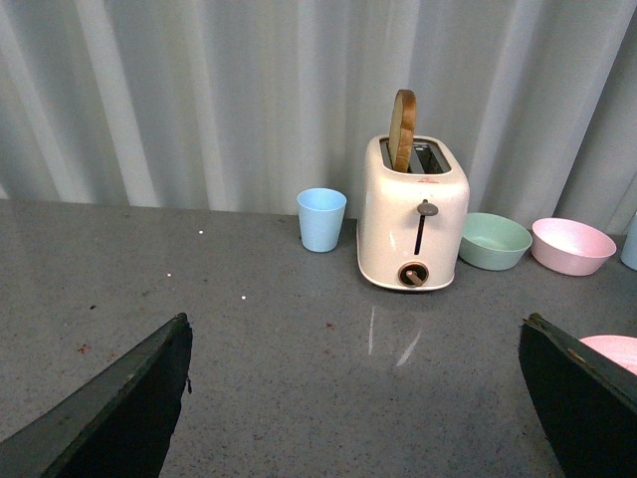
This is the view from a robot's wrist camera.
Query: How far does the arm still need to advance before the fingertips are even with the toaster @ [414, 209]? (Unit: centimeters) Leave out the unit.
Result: 36.0
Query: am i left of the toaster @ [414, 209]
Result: yep
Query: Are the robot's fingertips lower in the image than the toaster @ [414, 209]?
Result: yep
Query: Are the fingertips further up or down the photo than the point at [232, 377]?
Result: up
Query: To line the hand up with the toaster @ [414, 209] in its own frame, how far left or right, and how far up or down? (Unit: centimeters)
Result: right by 10.8, down by 13.4
